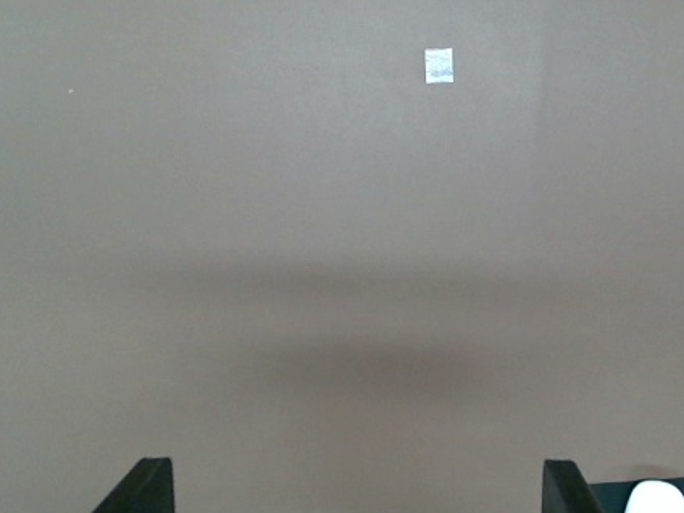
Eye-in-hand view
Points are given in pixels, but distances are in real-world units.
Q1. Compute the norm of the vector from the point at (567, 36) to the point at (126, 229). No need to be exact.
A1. Looks like 43cm.

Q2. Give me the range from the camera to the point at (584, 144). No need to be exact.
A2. The point at (584, 144) sits about 54cm away.

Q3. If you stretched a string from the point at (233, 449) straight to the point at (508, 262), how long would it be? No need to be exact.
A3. It comes to 32cm.

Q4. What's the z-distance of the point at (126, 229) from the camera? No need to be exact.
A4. That's 59cm.

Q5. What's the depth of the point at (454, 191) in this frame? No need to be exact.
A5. Depth: 56cm.

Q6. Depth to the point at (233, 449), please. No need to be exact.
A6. 62cm.

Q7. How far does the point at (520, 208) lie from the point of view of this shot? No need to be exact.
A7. The point at (520, 208) sits about 56cm away.

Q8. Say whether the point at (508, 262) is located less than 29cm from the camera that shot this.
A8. Nope

